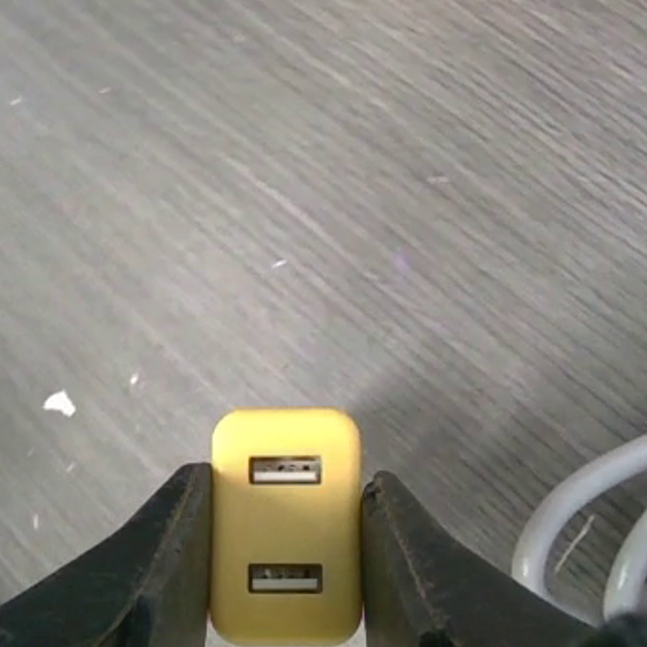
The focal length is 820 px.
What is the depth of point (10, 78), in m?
0.259
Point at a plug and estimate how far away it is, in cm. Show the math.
Pixel: (285, 450)
Opposite edges: (285, 408), (285, 646)
Apparent size = 646 - 408 = 238 px
Physical size: about 3.9 cm
Depth = focal length * physical size / apparent size = 820 * 3.9 / 238 = 13.4 cm
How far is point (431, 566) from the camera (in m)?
0.095
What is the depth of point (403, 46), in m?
0.215
